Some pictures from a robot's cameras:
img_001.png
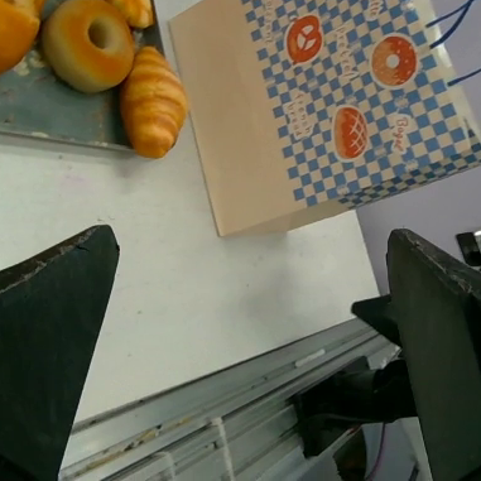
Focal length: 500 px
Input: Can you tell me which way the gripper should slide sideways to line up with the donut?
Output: left
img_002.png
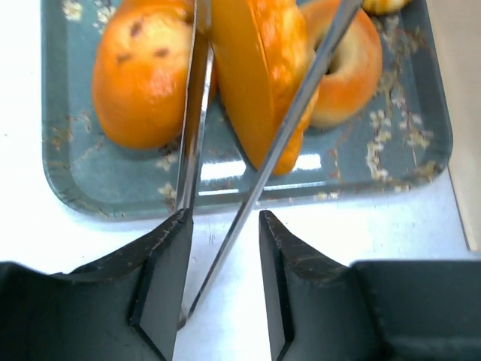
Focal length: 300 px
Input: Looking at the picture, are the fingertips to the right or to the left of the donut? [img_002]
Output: left
